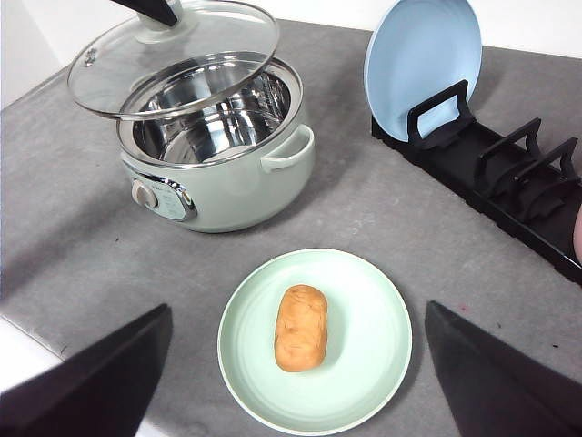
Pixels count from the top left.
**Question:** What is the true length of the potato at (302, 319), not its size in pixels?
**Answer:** 8.4 cm

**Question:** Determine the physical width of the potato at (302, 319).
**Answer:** 4.9 cm

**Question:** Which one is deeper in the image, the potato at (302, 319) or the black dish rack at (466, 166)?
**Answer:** the black dish rack

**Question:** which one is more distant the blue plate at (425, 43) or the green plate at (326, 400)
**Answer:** the blue plate

